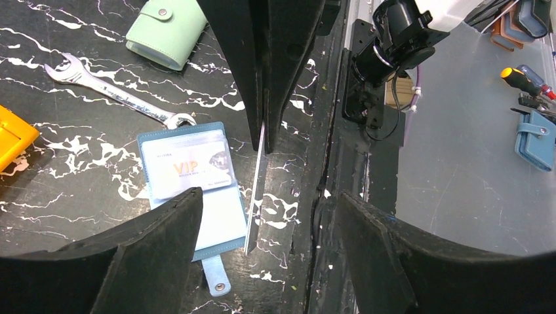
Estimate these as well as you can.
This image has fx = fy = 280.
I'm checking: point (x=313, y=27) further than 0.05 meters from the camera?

Yep

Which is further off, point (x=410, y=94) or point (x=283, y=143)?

Farther: point (x=410, y=94)

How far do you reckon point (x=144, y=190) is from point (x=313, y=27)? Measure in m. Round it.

That's roughly 0.28 meters.

